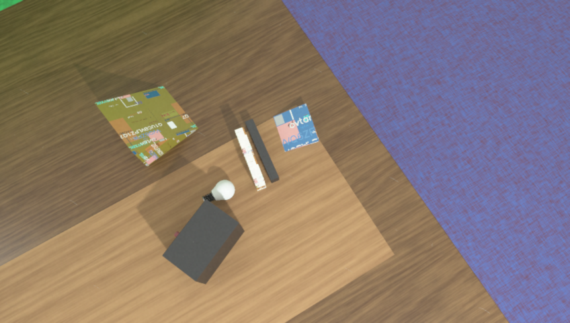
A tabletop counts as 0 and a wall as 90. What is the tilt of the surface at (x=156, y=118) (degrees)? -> 35
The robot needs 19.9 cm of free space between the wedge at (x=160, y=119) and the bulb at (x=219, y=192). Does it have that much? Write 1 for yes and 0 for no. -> 0
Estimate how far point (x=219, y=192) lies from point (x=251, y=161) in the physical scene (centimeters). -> 6.9
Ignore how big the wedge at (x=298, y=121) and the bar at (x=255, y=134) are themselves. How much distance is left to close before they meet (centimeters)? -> 2.8
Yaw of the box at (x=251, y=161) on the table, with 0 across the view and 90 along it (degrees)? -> 69
